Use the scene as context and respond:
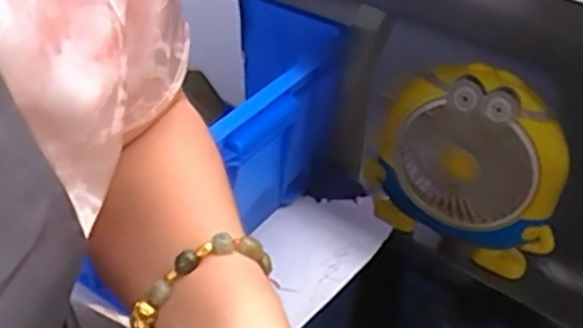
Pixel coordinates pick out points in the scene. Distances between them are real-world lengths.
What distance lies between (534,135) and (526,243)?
6.15 inches

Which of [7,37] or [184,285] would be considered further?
[184,285]

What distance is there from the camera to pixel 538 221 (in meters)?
0.854

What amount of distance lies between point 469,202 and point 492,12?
1.117ft

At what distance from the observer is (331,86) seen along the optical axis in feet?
2.669

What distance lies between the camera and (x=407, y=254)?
3.288 feet

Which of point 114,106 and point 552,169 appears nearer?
point 114,106

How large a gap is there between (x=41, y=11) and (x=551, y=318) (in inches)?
31.22

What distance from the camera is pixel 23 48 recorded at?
22.9 centimetres

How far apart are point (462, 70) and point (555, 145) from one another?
140mm

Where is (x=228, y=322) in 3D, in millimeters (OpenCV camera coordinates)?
(-25, 64, 282)

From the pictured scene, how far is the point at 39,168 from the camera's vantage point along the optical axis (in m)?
0.245

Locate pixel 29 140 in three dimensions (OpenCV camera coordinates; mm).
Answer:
(-91, -8, 239)

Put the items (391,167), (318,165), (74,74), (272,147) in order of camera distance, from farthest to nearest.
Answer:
1. (391,167)
2. (318,165)
3. (272,147)
4. (74,74)

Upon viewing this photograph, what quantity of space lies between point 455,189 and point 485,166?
59mm

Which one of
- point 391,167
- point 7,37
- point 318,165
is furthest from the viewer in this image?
point 391,167

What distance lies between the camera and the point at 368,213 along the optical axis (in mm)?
829

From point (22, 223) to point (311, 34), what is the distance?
1.922 feet

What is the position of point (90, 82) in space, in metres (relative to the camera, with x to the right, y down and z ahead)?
(-0.074, -0.030, 0.255)

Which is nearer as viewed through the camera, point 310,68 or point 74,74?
point 74,74

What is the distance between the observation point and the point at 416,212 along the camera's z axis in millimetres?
953

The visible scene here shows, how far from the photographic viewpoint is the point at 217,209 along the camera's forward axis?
353 mm

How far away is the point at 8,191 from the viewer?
0.236 meters
